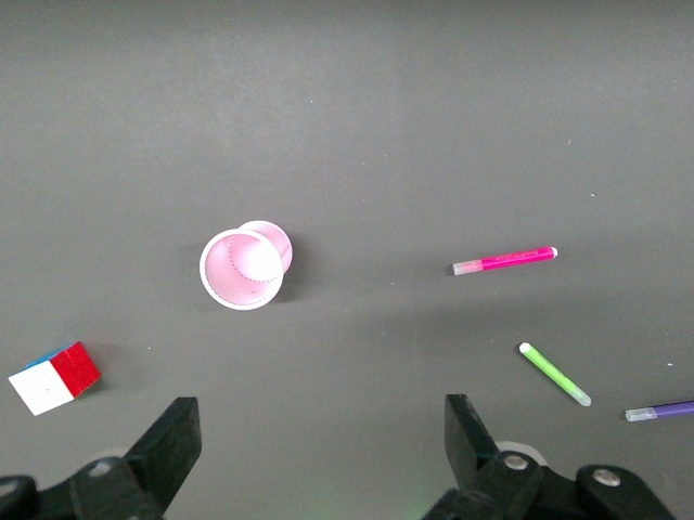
To center on the pink cup, the arm must translate left.
In the tool frame, the up-or-down offset from the tool line to the pink cup is 3 cm up.
Depth-wise, along the approach, the pink cup lies in front of the fingers by 38 cm.
